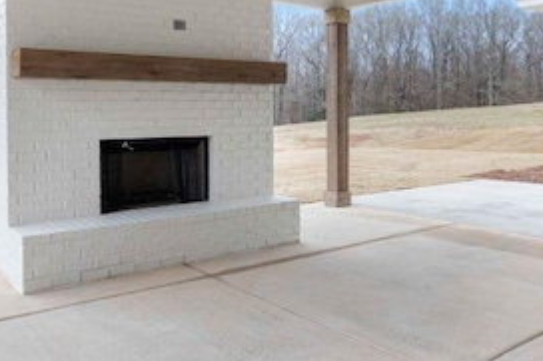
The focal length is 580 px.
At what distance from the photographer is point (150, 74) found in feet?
13.7

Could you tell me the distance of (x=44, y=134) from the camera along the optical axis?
13.2 feet

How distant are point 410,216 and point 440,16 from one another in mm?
7927

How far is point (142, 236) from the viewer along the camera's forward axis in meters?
4.25

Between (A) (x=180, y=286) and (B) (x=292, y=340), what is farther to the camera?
(A) (x=180, y=286)

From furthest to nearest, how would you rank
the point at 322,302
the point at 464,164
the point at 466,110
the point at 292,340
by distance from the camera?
the point at 466,110 > the point at 464,164 > the point at 322,302 > the point at 292,340

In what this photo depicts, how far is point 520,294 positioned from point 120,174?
115 inches

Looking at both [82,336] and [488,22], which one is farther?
[488,22]

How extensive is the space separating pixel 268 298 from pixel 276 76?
6.50 feet

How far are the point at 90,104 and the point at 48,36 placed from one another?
1.82ft

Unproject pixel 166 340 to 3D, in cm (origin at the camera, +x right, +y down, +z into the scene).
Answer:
(-52, 78, 308)

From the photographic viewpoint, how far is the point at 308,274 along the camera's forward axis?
417 cm

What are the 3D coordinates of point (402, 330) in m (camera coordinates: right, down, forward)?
(0.68, 0.76, 3.16)

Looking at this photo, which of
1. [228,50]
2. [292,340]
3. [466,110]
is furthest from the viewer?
[466,110]

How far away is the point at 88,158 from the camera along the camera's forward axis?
13.9 ft

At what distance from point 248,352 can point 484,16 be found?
11692 mm

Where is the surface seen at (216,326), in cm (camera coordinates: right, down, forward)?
(-29, 76, 325)

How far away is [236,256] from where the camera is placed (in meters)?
4.66

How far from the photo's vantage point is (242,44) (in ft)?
15.9

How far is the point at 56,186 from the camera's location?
414 cm

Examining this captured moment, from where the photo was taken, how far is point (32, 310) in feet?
11.6

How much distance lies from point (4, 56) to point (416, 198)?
16.8ft

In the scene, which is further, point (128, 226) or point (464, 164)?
point (464, 164)
